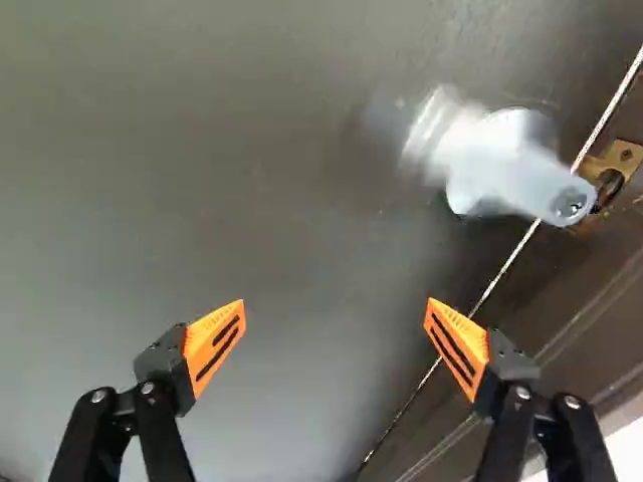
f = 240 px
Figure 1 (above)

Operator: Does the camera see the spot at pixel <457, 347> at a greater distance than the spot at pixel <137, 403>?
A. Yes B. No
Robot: A
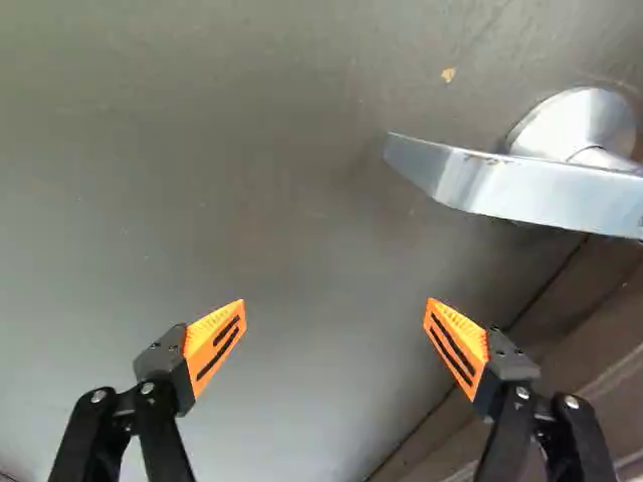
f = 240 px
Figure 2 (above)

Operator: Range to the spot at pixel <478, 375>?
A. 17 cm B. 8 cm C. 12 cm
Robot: C
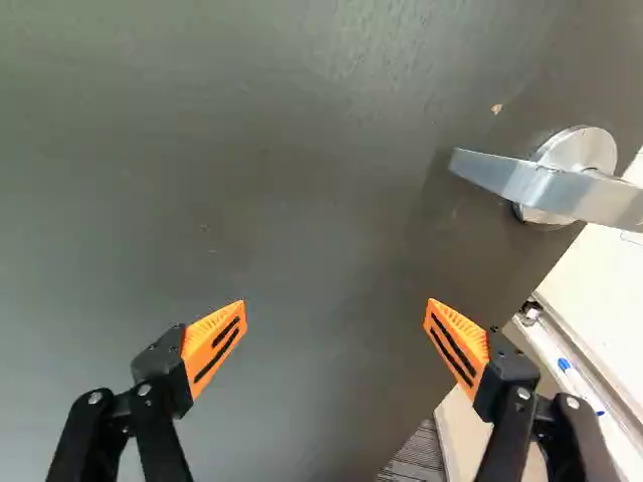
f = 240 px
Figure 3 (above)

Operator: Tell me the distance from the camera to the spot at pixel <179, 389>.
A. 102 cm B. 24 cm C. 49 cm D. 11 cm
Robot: D
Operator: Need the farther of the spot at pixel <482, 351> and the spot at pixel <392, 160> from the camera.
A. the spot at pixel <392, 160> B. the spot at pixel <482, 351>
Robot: A
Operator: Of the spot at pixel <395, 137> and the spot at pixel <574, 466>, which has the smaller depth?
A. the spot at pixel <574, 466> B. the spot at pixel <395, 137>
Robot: A
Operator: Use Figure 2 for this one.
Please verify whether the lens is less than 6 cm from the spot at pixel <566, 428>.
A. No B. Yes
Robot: A
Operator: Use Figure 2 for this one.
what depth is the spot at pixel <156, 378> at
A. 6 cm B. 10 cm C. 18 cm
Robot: B
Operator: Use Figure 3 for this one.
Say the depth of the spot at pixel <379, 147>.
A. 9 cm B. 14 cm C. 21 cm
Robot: C
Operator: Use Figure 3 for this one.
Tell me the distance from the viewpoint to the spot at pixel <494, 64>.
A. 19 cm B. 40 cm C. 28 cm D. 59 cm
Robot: A
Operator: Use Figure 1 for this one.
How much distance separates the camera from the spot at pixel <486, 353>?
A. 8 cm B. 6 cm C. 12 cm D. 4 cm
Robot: C
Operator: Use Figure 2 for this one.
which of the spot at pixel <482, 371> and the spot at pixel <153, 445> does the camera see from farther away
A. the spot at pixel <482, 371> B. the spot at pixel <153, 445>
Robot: A
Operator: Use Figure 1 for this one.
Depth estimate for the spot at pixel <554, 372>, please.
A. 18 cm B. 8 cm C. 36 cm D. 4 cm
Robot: A
